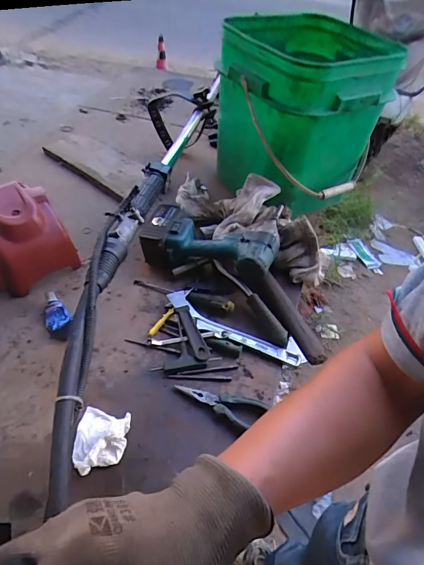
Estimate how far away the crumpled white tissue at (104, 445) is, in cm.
52.6
